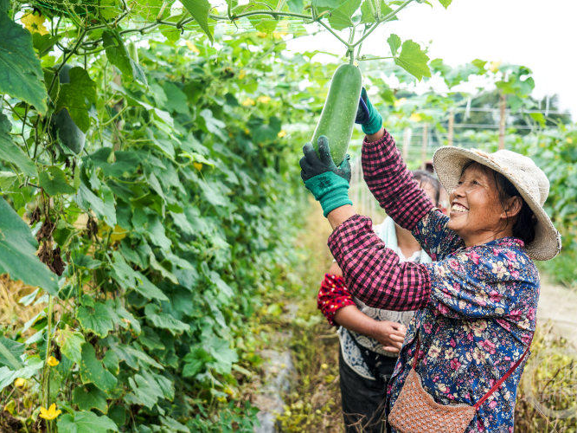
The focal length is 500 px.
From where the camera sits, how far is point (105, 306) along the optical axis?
1.60 m

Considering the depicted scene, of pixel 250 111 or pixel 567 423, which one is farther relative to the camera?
pixel 250 111

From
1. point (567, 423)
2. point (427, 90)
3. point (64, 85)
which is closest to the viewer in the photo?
point (64, 85)

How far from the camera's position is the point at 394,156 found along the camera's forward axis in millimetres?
1936

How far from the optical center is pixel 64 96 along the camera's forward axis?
50.1 inches

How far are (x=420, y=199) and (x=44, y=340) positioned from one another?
1.42 metres

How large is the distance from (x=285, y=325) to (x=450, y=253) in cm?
304

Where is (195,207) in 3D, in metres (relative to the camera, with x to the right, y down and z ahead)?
(-0.51, -0.05, 2.73)

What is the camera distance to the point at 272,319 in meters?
4.64

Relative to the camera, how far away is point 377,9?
1176 mm

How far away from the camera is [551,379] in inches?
102

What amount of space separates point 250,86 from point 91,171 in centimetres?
164

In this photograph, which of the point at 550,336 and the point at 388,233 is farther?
the point at 550,336

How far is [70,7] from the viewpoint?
3.82ft

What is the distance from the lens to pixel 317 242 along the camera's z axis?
855cm

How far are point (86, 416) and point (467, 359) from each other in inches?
44.8

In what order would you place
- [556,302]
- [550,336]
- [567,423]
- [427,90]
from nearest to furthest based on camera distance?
[567,423], [427,90], [550,336], [556,302]

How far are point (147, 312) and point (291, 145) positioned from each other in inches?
150

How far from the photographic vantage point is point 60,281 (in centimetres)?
167

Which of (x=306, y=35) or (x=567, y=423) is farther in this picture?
(x=567, y=423)

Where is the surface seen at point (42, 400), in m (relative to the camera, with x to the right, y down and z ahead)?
(-0.72, 0.54, 1.46)

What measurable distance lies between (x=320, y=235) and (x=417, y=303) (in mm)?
7709

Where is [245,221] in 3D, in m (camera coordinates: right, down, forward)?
(-0.38, 0.04, 4.38)
